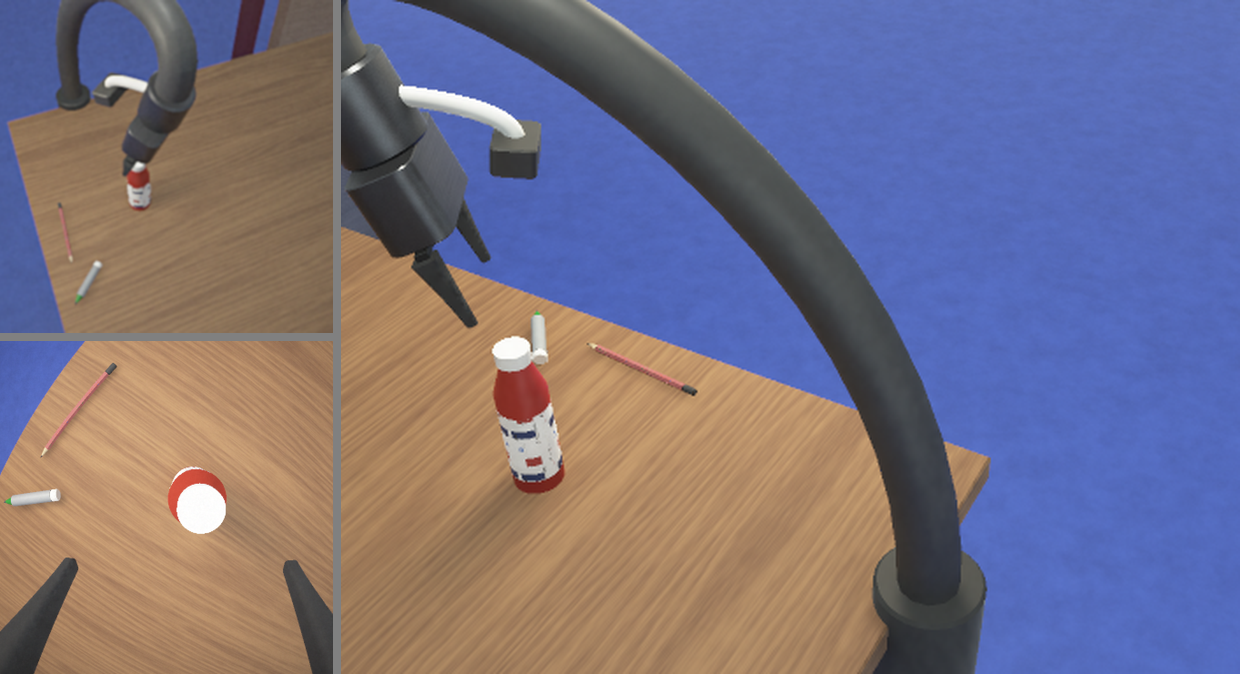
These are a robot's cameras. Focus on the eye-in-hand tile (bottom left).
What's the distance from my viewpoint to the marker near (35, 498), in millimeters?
305mm
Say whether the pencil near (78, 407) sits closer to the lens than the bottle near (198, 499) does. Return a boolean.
false
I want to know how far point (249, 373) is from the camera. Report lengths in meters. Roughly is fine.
0.28m
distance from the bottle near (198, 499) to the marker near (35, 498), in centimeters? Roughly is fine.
23cm
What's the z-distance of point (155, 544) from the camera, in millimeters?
322mm
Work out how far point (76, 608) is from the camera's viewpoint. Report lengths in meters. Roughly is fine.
0.35m
